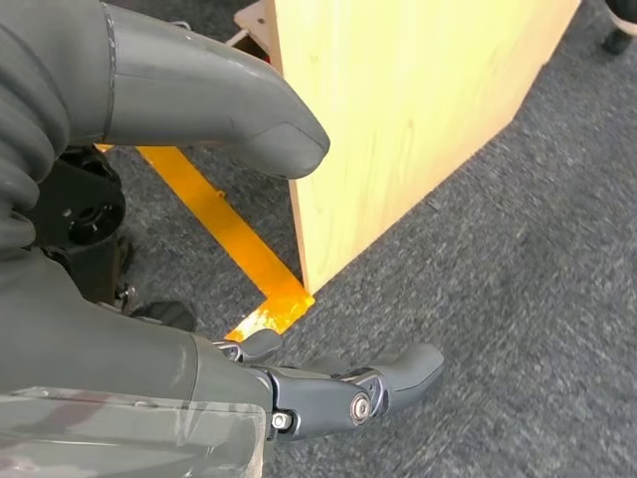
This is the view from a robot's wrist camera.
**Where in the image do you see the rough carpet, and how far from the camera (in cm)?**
(585,258), 78 cm

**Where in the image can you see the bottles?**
not in view

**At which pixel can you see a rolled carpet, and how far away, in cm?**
not in the image

